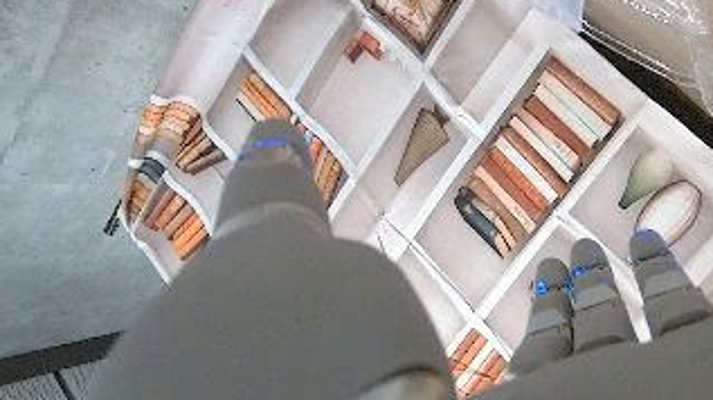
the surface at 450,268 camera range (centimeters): 77.2
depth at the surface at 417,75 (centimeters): 82.8
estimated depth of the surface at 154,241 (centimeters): 118.4
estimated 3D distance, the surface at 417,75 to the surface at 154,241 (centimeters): 68.5
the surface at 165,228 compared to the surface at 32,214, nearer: surface at 165,228
